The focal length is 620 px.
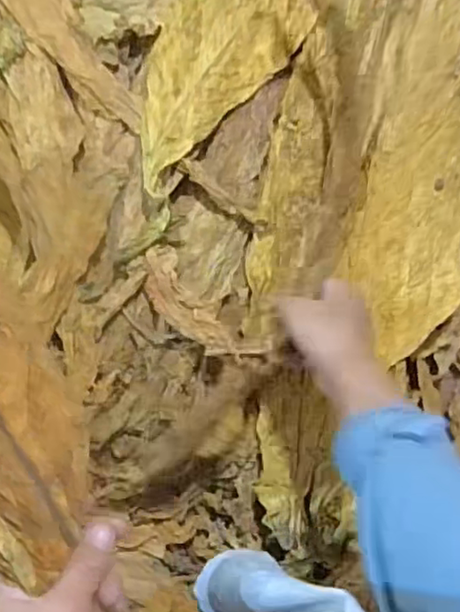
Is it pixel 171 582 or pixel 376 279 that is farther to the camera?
pixel 376 279

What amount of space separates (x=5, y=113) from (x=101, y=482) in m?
0.35

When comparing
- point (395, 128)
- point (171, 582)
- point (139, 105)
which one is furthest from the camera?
point (395, 128)

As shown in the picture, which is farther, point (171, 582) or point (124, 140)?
point (124, 140)

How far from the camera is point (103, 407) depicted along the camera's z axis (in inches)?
21.66

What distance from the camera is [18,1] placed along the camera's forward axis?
601 millimetres

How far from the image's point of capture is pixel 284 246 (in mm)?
605

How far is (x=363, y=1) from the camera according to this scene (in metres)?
0.68

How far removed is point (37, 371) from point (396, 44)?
0.49 meters

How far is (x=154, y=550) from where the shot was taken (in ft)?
1.70

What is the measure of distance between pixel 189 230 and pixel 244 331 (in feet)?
0.34

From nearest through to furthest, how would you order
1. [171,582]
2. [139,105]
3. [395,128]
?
[171,582], [139,105], [395,128]

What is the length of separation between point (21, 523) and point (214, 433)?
22.5 cm

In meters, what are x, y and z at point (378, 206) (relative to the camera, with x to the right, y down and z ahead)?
(0.137, -0.088, 0.628)

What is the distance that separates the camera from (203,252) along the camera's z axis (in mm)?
578

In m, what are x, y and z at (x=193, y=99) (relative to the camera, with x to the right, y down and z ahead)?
(-0.036, -0.180, 0.598)

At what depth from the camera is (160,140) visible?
0.56 m

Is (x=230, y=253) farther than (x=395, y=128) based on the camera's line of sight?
No

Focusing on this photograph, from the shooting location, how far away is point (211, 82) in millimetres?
608

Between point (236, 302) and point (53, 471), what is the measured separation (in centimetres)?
28.5

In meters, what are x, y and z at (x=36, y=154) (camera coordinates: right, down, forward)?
(-0.179, -0.134, 0.582)

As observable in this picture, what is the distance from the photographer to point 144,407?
0.55m

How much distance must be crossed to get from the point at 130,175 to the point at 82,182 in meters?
0.04
